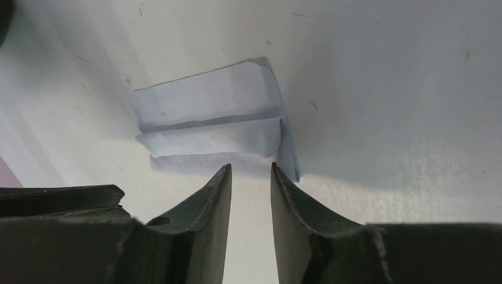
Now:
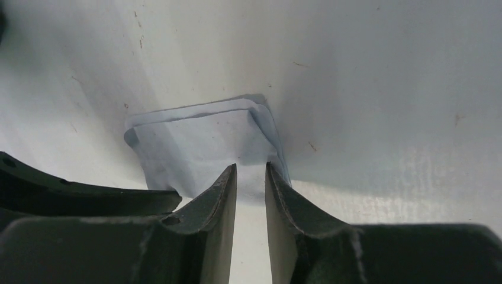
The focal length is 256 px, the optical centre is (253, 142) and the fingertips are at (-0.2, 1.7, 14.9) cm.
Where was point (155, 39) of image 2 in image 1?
[154, 5]
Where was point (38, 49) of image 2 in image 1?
[44, 31]
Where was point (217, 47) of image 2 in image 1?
[216, 8]
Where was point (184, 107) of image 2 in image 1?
[186, 77]
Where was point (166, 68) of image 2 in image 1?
[165, 36]
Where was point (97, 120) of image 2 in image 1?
[102, 100]
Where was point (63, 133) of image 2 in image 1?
[70, 116]
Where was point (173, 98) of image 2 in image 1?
[173, 68]
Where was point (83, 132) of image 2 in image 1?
[88, 114]
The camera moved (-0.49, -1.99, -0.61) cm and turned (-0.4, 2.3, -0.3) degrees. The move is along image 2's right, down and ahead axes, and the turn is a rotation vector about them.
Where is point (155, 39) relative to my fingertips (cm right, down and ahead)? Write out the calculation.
Match in image 1: (154, 5)
Lens distortion: small
Corrected for the turn = (154, 5) rotated by (0.4, -2.3, 0.3) degrees = (142, 0)
Parallax in y = 0 - 39 = -39 px
Pixels from centre = 0 - 142 = -142 px
Depth = (focal length * move down - pixels from centre * move ahead) / parallax = (256 * (-1.99) - (-142) * (-0.61)) / (-39) = (-509.44 - 86.62) / (-39) = -596.06 / (-39) = 15.3 cm
Right of the camera = (x - centre x) * depth / focal length = (155 - 253) * 15.3 / 256 = -5.9 cm
Down from the camera = (y - centre y) * depth / focal length = (39 - 142) * 15.3 / 256 = -6.2 cm
Offset = (right, down, depth) - fingertips = (-5.9, -6.2, 15.3) - (-0.2, 1.7, 14.9) = (-5.7, -7.9, 0.4) cm
If I closed now, would that point be between the fingertips? no
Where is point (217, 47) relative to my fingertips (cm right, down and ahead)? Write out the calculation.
Match in image 1: (216, 8)
Lens distortion: small
Corrected for the turn = (216, 8) rotated by (0.4, -2.3, 0.3) degrees = (206, 5)
Parallax in y = 5 - 47 = -42 px
Pixels from centre = 5 - 142 = -137 px
Depth = (focal length * move down - pixels from centre * move ahead) / parallax = (256 * (-1.99) - (-137) * (-0.61)) / (-42) = (-509.44 - 83.57) / (-42) = -593.01 / (-42) = 14.1 cm
Right of the camera = (x - centre x) * depth / focal length = (217 - 253) * 14.1 / 256 = -2.0 cm
Down from the camera = (y - centre y) * depth / focal length = (47 - 142) * 14.1 / 256 = -5.2 cm
Offset = (right, down, depth) - fingertips = (-2.0, -5.2, 14.1) - (-0.2, 1.7, 14.9) = (-1.8, -6.9, -0.8) cm
If I closed now, would that point be between the fingertips? no
